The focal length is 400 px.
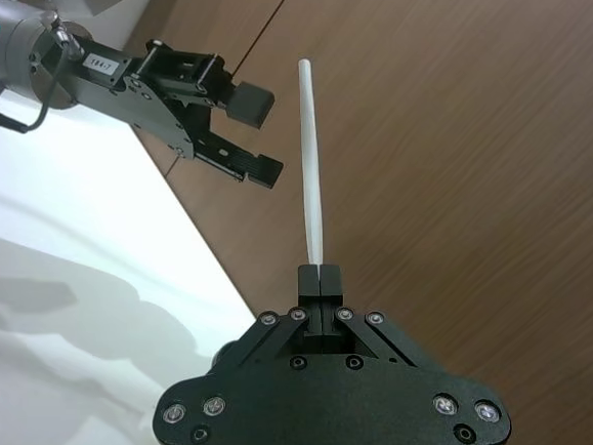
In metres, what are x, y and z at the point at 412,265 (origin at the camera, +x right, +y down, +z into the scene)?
(0.142, 0.052, 0.496)

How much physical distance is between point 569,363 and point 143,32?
100.4cm

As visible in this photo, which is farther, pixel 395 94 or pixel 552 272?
pixel 395 94

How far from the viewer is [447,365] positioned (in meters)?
0.459

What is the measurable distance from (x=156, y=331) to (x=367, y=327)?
14.99 inches

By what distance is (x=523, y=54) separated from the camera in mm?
446

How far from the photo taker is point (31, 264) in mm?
429

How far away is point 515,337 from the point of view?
42.3 centimetres

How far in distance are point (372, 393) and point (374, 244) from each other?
0.428m

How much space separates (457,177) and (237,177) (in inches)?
11.95

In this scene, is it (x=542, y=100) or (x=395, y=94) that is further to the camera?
(x=395, y=94)

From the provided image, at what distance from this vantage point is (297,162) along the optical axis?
615 mm

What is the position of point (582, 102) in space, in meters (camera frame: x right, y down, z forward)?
(0.294, -0.124, 0.411)

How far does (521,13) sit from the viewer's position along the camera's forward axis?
450mm

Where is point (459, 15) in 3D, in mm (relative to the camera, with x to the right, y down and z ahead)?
(201, -255, 491)

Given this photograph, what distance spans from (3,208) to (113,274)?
0.482 feet

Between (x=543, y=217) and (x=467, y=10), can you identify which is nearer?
(x=543, y=217)

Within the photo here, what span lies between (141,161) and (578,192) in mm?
698

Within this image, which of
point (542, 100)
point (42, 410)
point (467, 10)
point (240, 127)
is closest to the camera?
point (42, 410)

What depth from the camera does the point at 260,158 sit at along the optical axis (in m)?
0.285

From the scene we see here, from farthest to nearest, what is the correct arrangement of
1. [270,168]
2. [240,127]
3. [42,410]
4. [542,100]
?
1. [240,127]
2. [542,100]
3. [42,410]
4. [270,168]

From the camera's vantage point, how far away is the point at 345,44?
1.924 ft

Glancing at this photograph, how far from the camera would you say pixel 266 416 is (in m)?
0.101
